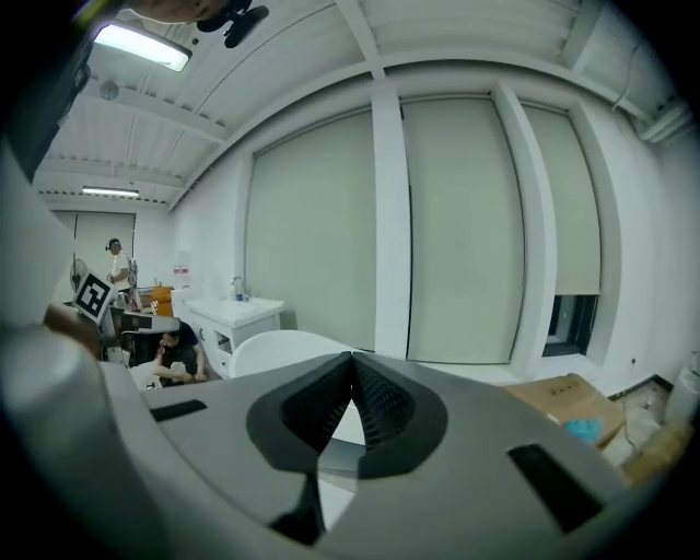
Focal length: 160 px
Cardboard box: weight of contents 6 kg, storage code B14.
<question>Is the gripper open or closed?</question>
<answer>The gripper is closed, with its fingertips together.</answer>
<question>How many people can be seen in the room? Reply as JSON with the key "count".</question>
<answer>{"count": 2}</answer>
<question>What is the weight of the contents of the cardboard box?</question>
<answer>The contents of the cardboard box weigh 6 kg.</answer>
<question>Does the camera see pixel [268, 206] from a shorter distance than pixel [369, 236]? (yes/no)</question>
<answer>No</answer>
<question>Depth reading at the tub near [278, 348] (centimeters)? Answer in a sentence.</question>
<answer>Relative to the camera, the tub near [278, 348] sits at a depth of 100.2 centimetres.</answer>
<question>Distance of pixel [380, 290] relative to the tub near [278, 348] (centimeters)? Answer in a sentence.</question>
<answer>A string stretched from the tub near [278, 348] to pixel [380, 290] would measure 78.6 centimetres.</answer>
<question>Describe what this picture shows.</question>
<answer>A wide-angle view of a white room with tall windows covered by pale blinds, a white sink cabinet and a cardboard box.</answer>
